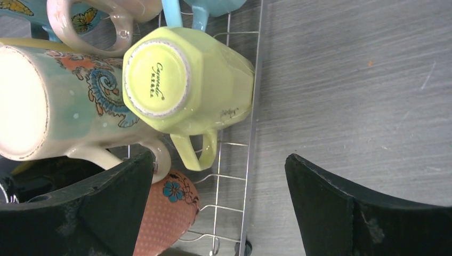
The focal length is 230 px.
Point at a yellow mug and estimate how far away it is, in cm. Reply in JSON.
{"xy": [188, 77], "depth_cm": 13.4}
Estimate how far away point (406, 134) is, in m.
0.24
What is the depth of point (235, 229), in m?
0.32
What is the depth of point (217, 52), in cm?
15.0
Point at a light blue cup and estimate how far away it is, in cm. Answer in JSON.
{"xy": [201, 10], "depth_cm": 21.6}
